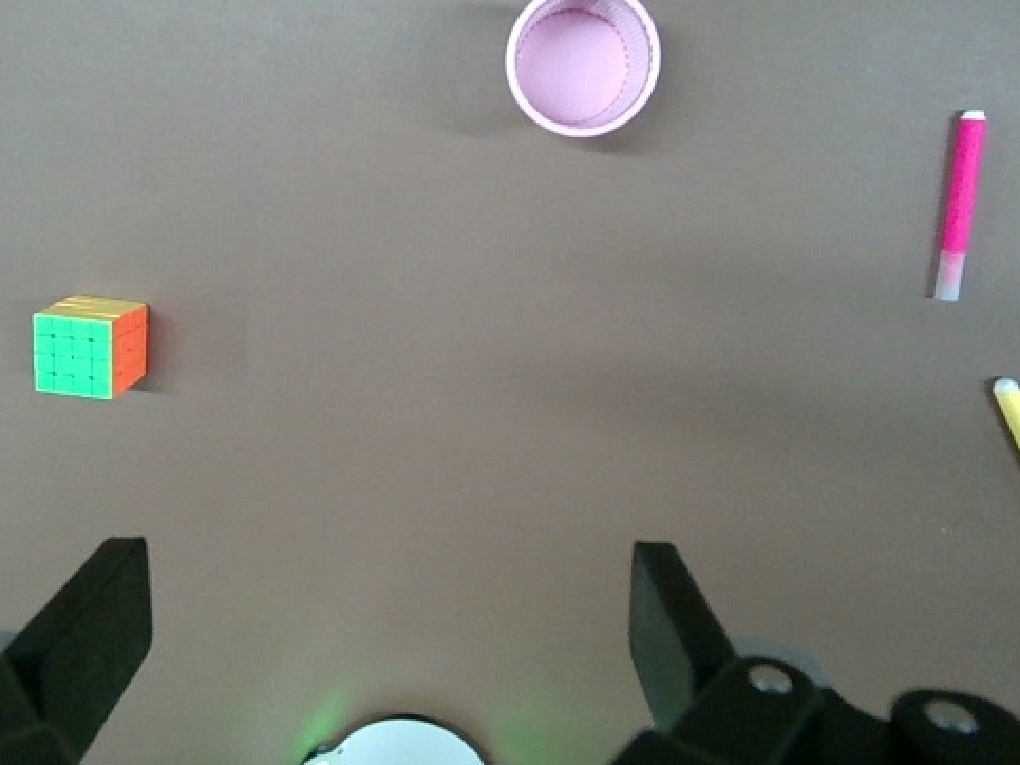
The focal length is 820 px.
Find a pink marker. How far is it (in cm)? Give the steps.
Position in the image: (972, 125)
Opposite edges: (946, 301), (974, 111)
Size in pixels = √((974 - 946)² + (301 - 111)²) = 192 px
Physical size ≈ 13.3 cm
Depth = focal length × physical size / size in pixels = 820 × 13.3 / 192 = 56.8 cm
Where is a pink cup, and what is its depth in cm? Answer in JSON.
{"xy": [583, 53], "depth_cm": 56.9}
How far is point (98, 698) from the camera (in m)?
0.13
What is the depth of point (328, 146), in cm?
60.3
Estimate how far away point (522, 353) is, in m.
0.62
